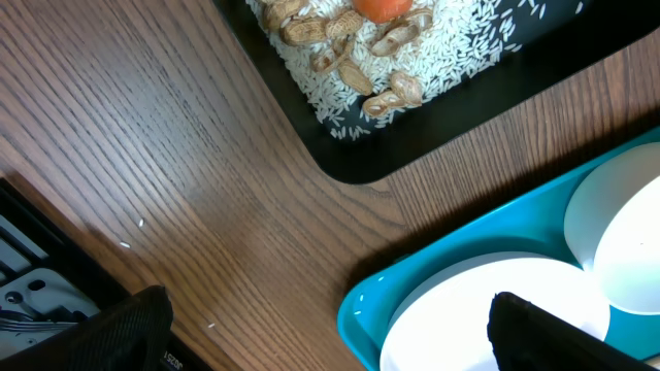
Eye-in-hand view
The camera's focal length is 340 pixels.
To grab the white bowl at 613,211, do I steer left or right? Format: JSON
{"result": "right"}

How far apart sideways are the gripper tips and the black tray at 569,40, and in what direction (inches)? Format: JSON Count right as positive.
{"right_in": 4.9}

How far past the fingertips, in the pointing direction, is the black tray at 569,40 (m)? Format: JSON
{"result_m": 0.120}

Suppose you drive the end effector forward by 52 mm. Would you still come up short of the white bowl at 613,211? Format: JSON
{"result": true}

